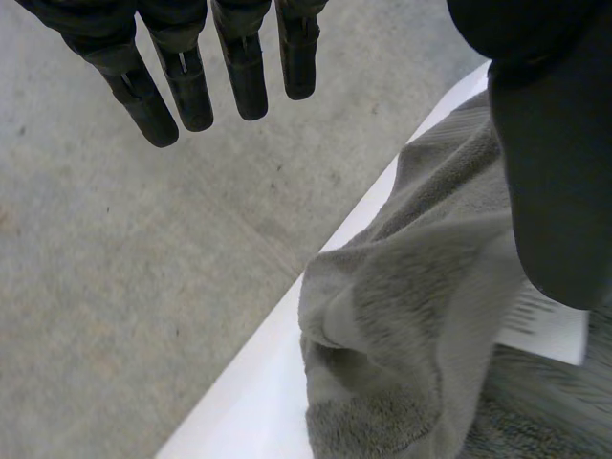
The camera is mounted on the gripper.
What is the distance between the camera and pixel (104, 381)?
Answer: around 554 millimeters
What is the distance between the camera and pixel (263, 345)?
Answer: around 586 millimeters
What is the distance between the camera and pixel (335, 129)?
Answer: around 798 millimeters
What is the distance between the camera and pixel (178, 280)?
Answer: around 620 millimeters
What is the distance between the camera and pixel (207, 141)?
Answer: around 684 millimeters
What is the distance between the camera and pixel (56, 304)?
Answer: around 548 millimeters
